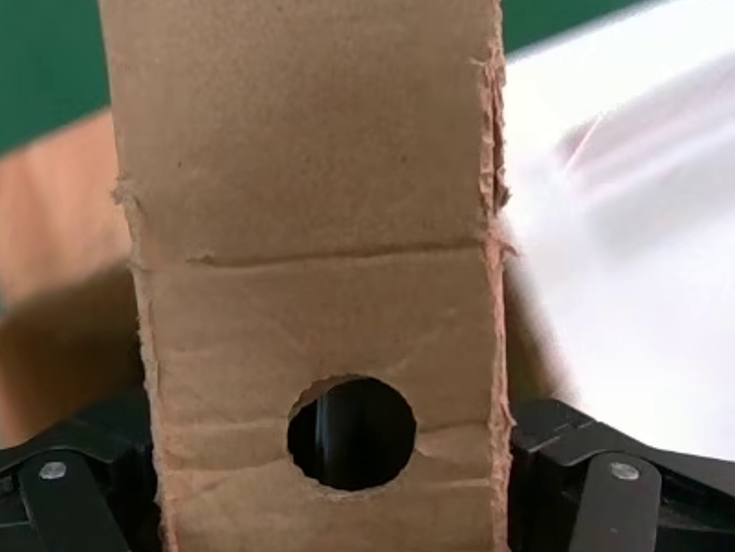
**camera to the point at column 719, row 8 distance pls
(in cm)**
57.4 cm

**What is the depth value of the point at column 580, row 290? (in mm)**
572 mm

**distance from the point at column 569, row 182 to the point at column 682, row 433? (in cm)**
18.7 cm

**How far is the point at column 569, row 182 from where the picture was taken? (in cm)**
57.5 cm

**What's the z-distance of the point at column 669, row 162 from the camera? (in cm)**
57.4 cm

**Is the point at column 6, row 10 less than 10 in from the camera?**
no

